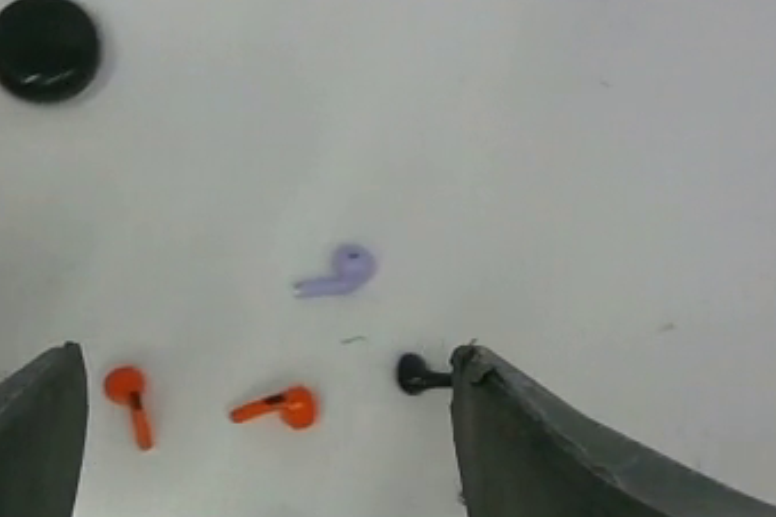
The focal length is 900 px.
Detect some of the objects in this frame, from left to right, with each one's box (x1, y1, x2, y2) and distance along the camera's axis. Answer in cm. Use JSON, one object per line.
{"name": "orange plastic pin", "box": [103, 366, 156, 451], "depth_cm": 34.0}
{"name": "orange plastic pin", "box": [229, 387, 318, 430], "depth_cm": 33.6}
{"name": "purple plastic pin", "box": [293, 242, 378, 297], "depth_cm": 35.1}

